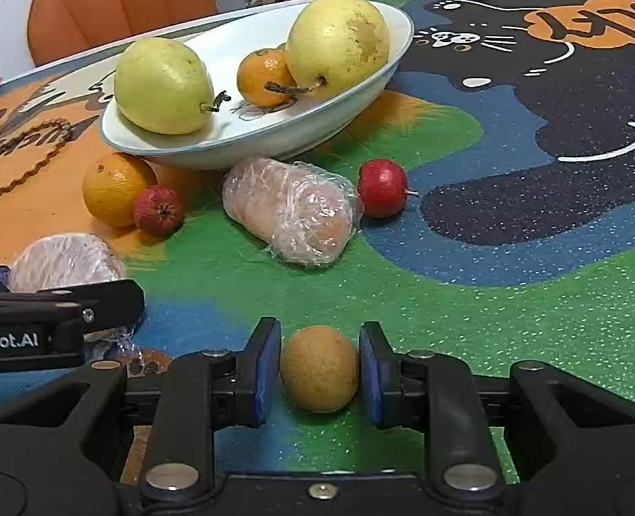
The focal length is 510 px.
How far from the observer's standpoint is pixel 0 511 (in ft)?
0.151

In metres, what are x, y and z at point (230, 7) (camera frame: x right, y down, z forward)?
(-0.213, -0.603, 1.112)

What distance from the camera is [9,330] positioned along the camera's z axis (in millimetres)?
136

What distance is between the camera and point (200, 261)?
0.771 ft

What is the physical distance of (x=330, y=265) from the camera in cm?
21.2

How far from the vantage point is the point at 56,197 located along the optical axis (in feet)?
1.071

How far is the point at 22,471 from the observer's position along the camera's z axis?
0.054 m

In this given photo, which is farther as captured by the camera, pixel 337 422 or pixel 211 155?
pixel 211 155

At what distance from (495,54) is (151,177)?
9.37 inches

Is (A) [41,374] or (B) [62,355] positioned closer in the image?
(B) [62,355]

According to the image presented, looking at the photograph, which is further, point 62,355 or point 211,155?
point 211,155

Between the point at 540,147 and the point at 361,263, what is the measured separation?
0.364 ft

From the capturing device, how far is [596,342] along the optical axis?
15.1 centimetres

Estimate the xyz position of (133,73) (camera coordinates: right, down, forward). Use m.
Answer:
(-0.114, -0.112, 0.283)

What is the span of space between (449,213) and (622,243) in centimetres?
7.6

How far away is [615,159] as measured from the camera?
0.687 ft

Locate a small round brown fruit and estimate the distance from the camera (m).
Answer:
[320,369], 0.134 m

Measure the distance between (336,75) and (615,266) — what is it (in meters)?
0.168
